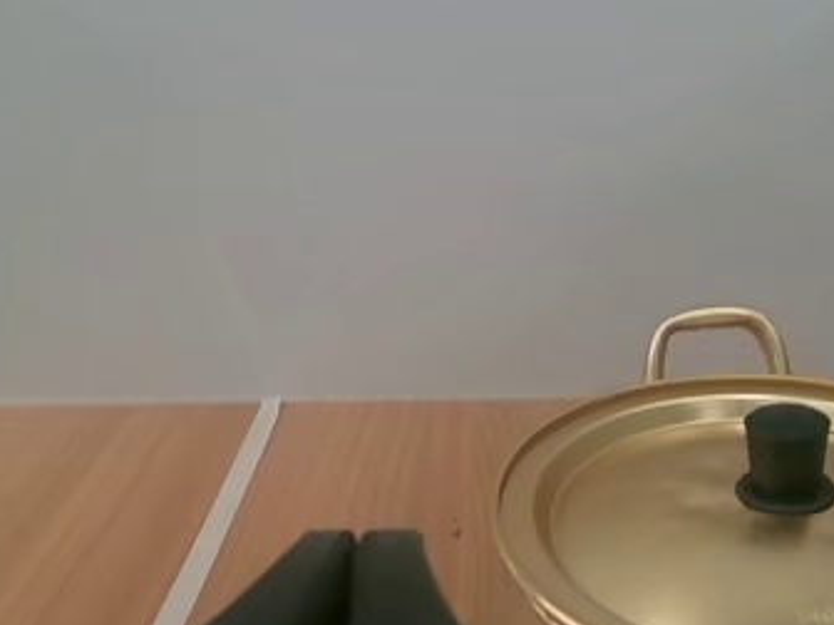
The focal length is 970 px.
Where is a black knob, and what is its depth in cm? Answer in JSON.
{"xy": [785, 484], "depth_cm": 27.7}
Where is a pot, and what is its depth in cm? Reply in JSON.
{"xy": [812, 589], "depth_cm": 25.0}
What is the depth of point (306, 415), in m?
0.506
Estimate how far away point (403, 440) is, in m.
0.479
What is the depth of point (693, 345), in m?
0.489
